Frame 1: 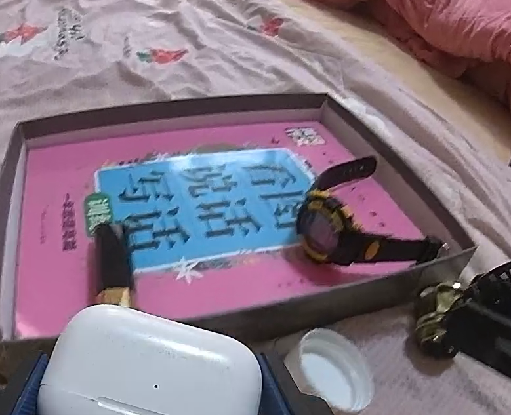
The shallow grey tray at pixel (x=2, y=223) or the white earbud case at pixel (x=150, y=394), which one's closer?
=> The white earbud case is closer.
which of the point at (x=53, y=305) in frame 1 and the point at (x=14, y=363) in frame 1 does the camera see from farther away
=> The point at (x=53, y=305) in frame 1 is further away.
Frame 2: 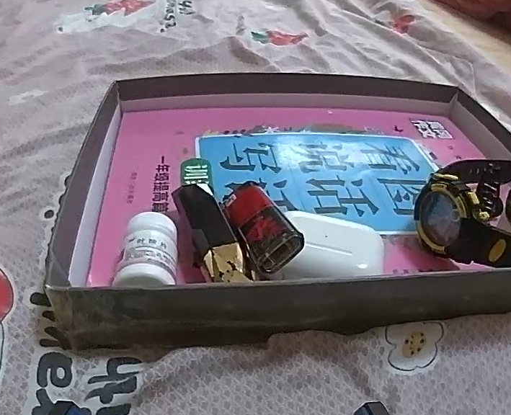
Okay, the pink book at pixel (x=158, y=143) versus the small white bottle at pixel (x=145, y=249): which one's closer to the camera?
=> The small white bottle is closer.
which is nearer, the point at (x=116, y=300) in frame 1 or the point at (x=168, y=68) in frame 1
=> The point at (x=116, y=300) in frame 1 is nearer the lens.
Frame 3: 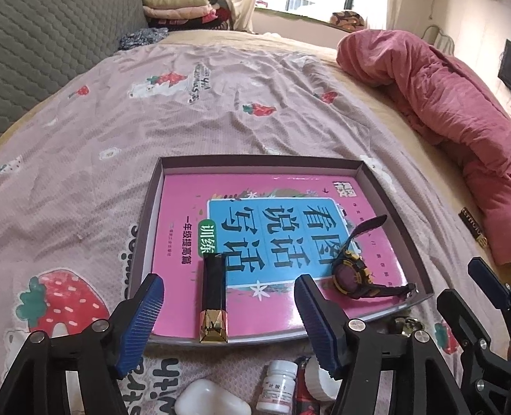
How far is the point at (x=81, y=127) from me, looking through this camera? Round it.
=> It's about 14 inches away.
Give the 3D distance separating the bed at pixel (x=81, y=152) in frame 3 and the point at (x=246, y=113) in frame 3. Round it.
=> The distance is about 12 inches.
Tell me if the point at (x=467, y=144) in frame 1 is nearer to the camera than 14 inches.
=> No.
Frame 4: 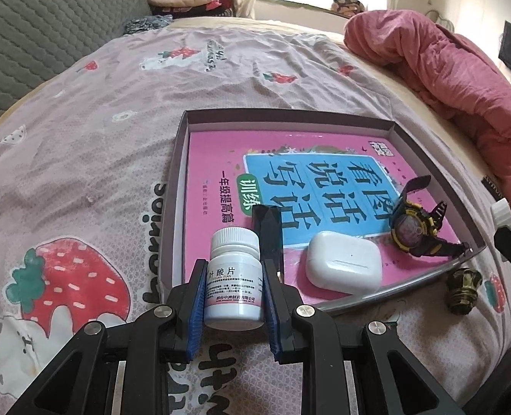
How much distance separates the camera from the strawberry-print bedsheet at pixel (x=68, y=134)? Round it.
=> It's 9 inches away.
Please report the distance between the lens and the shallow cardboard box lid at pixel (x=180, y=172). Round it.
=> Approximately 8 inches.
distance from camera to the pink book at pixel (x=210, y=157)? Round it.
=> 9 inches from the camera.
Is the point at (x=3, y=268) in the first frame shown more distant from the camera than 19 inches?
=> No.
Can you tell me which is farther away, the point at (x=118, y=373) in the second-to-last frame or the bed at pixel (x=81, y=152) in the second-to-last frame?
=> The bed at pixel (x=81, y=152) in the second-to-last frame is further.
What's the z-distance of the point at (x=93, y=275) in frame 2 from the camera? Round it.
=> Looks like 8 inches.
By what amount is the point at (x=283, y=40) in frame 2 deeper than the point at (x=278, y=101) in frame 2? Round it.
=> Looks like 6 inches.
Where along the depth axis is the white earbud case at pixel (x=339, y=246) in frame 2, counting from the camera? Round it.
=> About 8 inches.
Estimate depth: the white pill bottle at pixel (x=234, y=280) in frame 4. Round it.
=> 4 inches.
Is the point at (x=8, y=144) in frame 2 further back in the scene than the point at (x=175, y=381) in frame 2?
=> Yes.
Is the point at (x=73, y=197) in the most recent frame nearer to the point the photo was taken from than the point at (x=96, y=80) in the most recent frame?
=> Yes.
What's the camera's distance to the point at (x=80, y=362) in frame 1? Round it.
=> Approximately 3 inches.
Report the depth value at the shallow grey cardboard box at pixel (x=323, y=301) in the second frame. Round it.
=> Estimated at 7 inches.
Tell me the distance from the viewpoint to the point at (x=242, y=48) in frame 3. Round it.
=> It's about 37 inches away.
